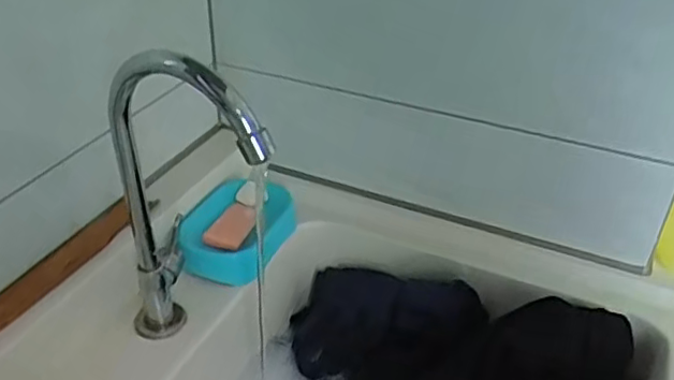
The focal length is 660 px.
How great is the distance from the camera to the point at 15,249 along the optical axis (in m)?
0.603

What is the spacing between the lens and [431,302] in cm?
74.2

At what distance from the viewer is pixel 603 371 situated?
2.124 feet

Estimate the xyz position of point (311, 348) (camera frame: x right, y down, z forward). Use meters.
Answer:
(-0.028, 0.175, 0.731)

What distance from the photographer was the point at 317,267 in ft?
2.696

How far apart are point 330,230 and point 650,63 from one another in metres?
0.381

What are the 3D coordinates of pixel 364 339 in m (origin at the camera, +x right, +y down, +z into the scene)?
(0.030, 0.165, 0.729)

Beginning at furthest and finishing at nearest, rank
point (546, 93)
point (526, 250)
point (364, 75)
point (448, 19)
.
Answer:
point (526, 250), point (364, 75), point (546, 93), point (448, 19)

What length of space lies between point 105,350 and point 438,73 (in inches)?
15.75

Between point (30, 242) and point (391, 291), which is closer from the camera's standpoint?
point (30, 242)

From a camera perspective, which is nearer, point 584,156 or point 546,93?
point 546,93

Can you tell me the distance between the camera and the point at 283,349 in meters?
0.750

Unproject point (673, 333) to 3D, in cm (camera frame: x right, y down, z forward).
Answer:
(33.3, 14.2, 65.4)

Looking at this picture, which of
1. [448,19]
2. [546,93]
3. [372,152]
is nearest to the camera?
[448,19]

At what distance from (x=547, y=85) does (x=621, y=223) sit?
0.382 metres

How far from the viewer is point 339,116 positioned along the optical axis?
791mm

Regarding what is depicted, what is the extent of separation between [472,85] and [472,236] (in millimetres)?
233

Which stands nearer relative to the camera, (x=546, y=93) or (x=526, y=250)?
(x=546, y=93)

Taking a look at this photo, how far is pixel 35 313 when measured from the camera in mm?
592

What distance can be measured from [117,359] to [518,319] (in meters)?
0.395

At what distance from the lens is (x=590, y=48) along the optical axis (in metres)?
0.538

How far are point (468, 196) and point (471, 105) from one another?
0.726ft

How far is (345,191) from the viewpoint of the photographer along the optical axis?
813mm
